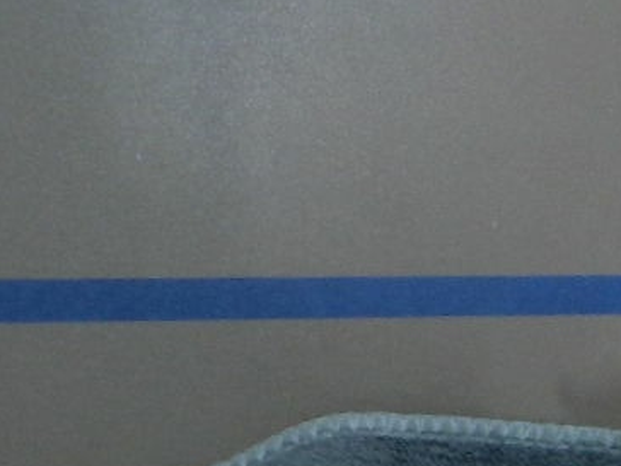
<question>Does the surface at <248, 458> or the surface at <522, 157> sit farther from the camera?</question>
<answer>surface at <522, 157></answer>
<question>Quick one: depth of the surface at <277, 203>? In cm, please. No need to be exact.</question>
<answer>20</answer>
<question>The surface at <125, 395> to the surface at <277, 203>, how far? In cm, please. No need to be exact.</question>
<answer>6</answer>
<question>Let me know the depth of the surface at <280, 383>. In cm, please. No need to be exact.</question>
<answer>19</answer>
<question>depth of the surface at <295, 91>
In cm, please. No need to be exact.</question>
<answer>20</answer>
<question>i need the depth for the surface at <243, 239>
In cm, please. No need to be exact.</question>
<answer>19</answer>
